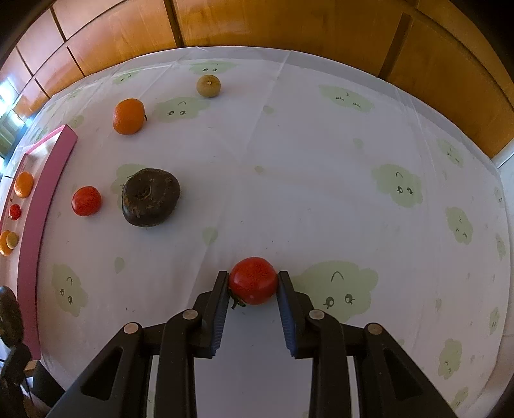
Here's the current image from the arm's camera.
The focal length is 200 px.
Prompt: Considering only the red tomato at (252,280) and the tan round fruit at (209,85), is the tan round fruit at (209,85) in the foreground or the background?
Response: the background

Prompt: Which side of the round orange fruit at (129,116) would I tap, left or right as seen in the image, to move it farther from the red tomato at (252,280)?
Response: right

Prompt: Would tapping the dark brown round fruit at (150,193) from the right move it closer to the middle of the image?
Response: no

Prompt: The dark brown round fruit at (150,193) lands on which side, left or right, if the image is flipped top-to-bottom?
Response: left

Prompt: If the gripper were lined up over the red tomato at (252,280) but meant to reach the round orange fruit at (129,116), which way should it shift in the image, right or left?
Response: left

